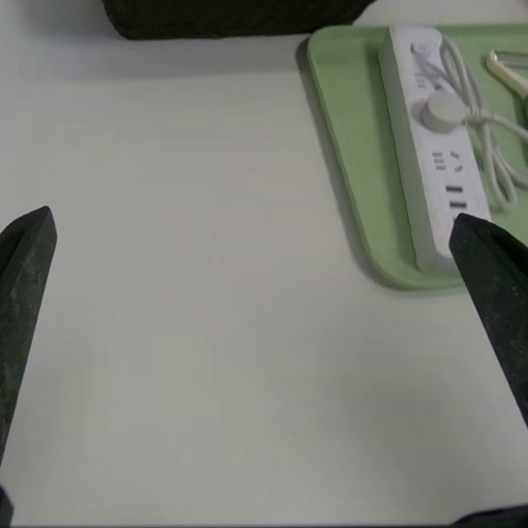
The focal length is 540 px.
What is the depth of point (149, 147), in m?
0.424
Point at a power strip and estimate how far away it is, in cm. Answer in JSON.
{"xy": [434, 156], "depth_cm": 40.4}
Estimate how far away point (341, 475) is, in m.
0.324
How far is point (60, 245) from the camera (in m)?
0.378
